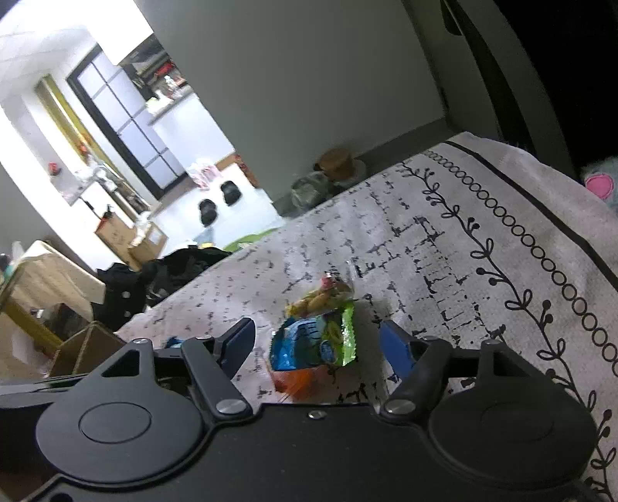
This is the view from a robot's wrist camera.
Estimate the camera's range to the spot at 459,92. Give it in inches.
From the viewpoint of this photo, the spot at 459,92 is 36.2 inches away.
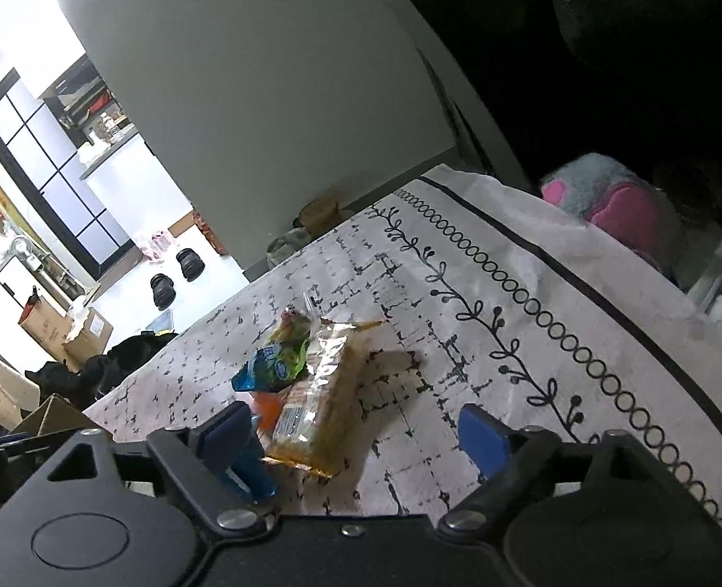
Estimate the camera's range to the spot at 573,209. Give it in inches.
From the viewpoint of this photo, the spot at 573,209 is 8.2 inches away.
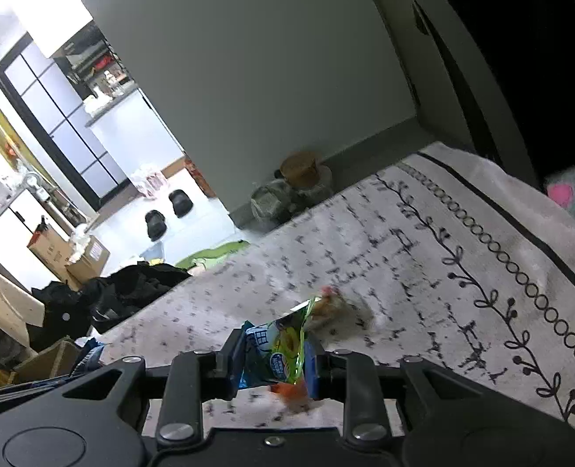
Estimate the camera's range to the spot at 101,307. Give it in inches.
From the viewpoint of this photo, the spot at 101,307 is 38.0 inches away.
